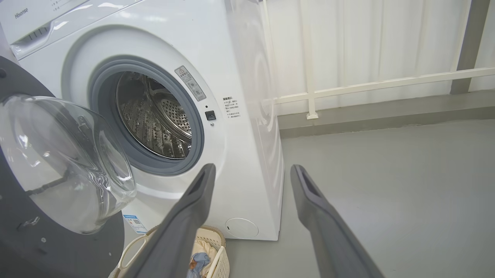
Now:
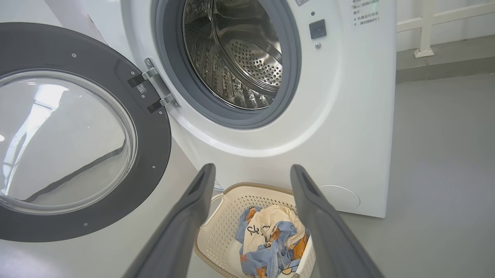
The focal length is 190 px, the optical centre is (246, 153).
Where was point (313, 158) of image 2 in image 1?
[220, 197]
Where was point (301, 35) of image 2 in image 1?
[201, 117]
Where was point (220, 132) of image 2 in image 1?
[145, 178]
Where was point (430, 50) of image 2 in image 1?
[316, 114]
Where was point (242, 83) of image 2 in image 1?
[171, 133]
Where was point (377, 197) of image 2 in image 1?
[268, 224]
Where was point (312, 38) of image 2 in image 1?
[208, 119]
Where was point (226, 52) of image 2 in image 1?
[158, 108]
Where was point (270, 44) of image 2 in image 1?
hidden
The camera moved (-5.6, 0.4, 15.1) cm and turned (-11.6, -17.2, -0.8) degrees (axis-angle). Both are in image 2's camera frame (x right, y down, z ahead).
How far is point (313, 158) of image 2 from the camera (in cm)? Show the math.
Match in image 1: (220, 197)
Lens distortion: small
Corrected for the turn = (220, 197) rotated by (11.6, 17.2, 0.8) degrees = (277, 158)
Parallax in x = 277 − 313 = -36 px
Pixels from centre = 277 − 246 = 31 px
Depth = (focal length × move right − pixels from centre × move ahead) ÷ parallax = (190 × (-5.6) − 31 × 15.1) ÷ (-36) = (-1064 − 468.1) ÷ (-36) = -1532.1 ÷ (-36) = 42.6 cm
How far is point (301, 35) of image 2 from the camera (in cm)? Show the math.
Match in image 1: (201, 117)
Lens distortion: small
Corrected for the turn = (201, 117) rotated by (11.6, 17.2, 0.8) degrees = (259, 76)
Parallax in x = 259 − 301 = -42 px
Pixels from centre = 259 − 246 = 13 px
Depth = (focal length × move right − pixels from centre × move ahead) ÷ parallax = (190 × (-5.6) − 13 × 15.1) ÷ (-42) = (-1064 − 196.3) ÷ (-42) = -1260.3 ÷ (-42) = 30.0 cm
